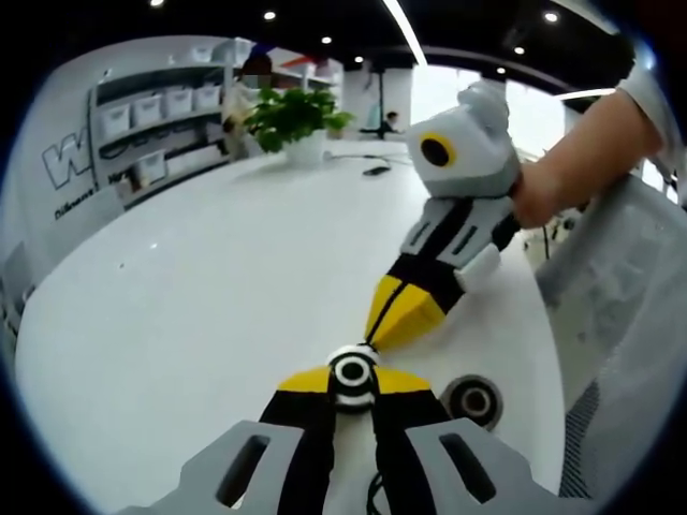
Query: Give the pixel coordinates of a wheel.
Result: [353, 371]
